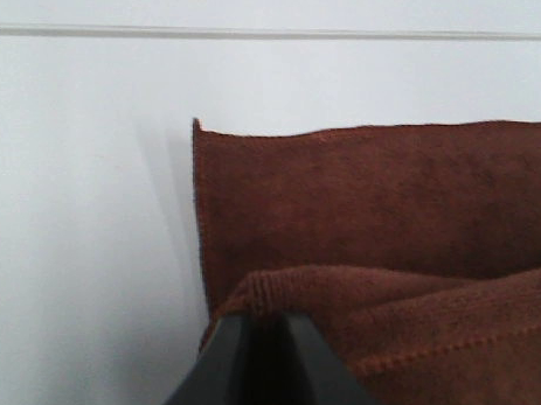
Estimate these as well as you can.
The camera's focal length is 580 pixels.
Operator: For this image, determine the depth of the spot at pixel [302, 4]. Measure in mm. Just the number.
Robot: 284
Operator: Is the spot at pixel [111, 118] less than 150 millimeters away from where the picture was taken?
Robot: no
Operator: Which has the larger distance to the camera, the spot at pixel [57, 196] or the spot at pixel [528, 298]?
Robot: spot at pixel [57, 196]
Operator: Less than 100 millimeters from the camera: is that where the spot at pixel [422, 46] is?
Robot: no
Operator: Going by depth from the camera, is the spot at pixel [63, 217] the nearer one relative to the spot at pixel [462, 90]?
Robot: yes
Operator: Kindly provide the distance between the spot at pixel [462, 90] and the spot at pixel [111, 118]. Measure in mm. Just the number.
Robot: 166
